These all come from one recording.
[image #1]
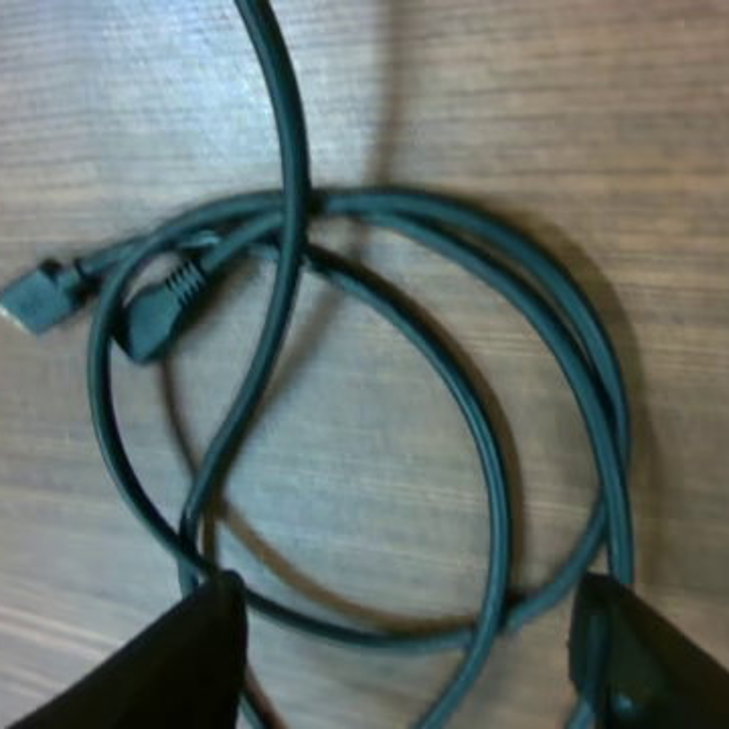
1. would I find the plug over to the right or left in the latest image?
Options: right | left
left
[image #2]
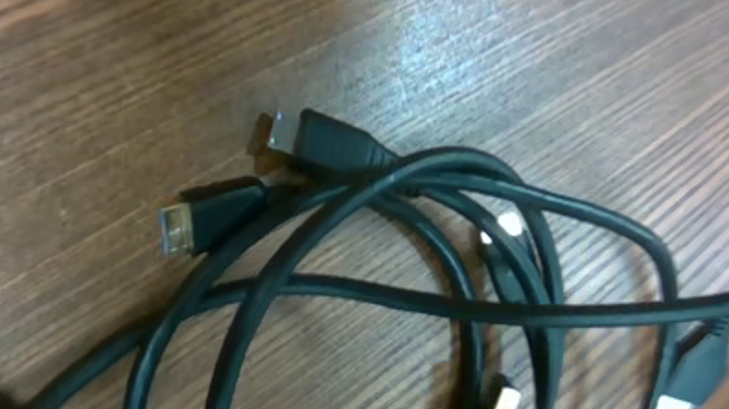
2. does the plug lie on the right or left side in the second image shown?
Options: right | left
left
